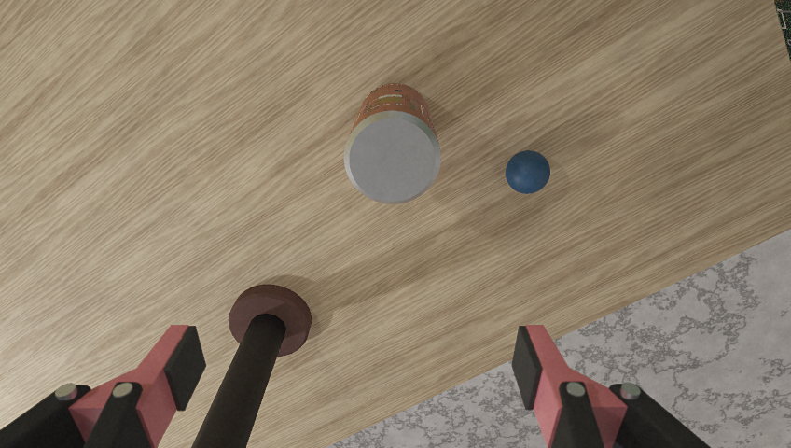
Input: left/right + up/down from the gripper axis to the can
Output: Just 13 mm to the right and 15 mm up.
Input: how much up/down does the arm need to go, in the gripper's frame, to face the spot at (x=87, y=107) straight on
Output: Looks like 10 mm up.
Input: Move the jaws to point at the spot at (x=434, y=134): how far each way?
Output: Roughly 40 mm to the right and 21 mm up.
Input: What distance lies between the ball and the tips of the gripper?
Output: About 282 mm.
